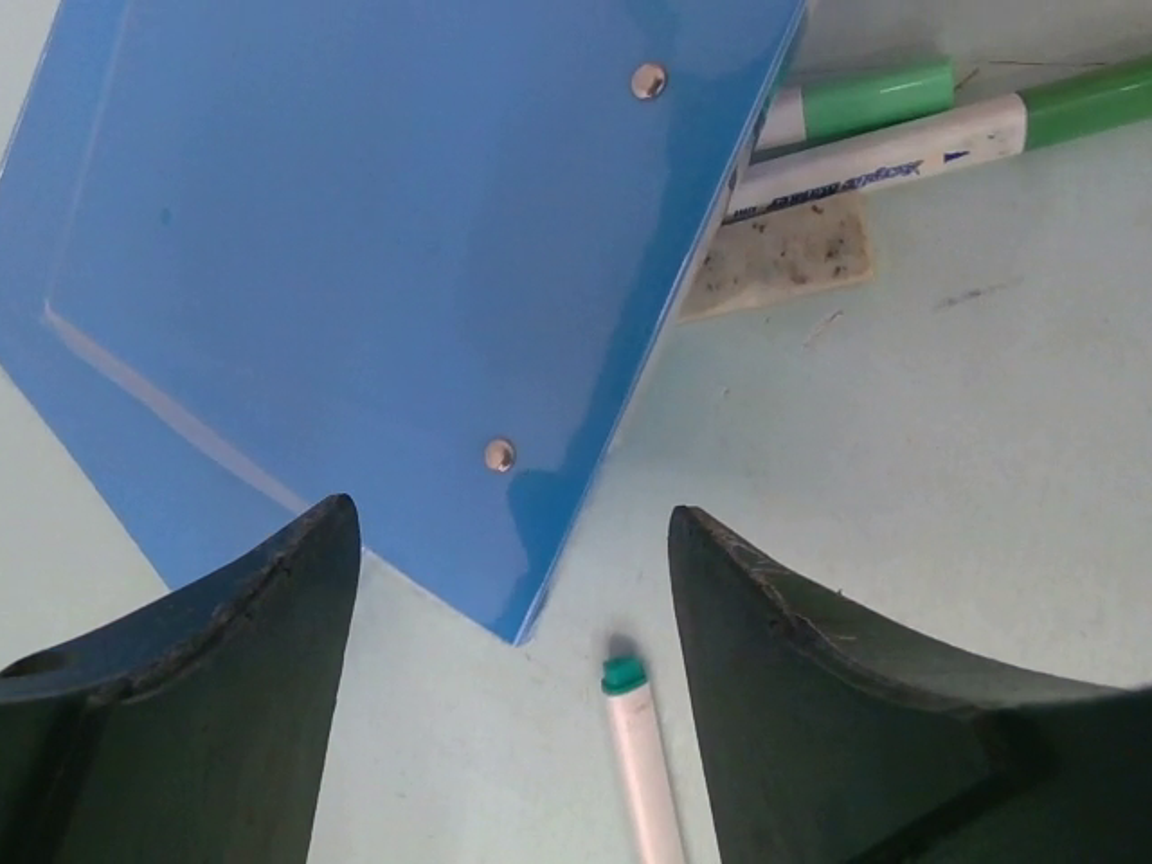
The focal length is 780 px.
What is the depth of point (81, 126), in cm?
27.8
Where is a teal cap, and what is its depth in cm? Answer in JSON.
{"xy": [1151, 85], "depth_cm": 15.0}
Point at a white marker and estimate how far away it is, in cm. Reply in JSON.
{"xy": [1035, 117], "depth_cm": 15.8}
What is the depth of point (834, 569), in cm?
19.0
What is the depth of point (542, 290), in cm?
17.4
